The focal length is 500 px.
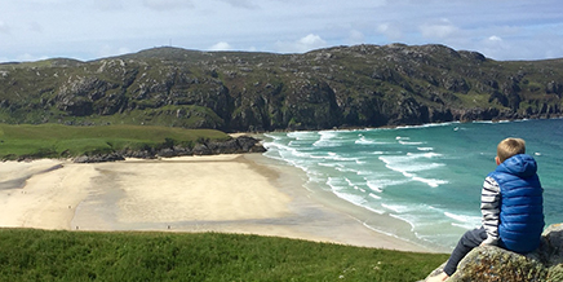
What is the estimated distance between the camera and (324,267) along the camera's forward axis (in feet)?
73.9

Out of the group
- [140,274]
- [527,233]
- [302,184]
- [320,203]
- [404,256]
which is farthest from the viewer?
[302,184]

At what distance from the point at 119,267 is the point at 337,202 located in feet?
149

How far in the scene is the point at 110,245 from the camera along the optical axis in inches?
939

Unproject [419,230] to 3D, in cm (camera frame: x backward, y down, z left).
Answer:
(-5116, 911, -1378)

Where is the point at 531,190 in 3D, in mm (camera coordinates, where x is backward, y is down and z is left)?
(-9094, 887, -4354)

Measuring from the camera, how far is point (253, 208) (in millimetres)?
62592

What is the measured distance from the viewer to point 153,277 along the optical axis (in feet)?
69.6

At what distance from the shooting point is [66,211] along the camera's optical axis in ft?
200

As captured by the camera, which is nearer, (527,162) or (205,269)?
(527,162)

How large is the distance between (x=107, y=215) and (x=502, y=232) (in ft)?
185

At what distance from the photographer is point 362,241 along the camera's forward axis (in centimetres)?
4718

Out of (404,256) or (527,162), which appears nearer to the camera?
(527,162)

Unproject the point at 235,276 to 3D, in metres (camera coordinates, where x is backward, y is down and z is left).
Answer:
(-21.64, 5.98, 2.03)

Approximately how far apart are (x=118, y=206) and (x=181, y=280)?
46471mm

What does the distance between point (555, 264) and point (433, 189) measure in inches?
2579

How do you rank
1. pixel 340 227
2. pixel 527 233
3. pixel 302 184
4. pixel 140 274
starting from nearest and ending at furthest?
pixel 527 233 → pixel 140 274 → pixel 340 227 → pixel 302 184

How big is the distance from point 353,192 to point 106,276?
53466 millimetres

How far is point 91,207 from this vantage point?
63.3 meters

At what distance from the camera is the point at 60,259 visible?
22333mm

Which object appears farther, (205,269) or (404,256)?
(404,256)

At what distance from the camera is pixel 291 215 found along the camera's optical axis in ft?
193

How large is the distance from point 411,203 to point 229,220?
23.2 metres
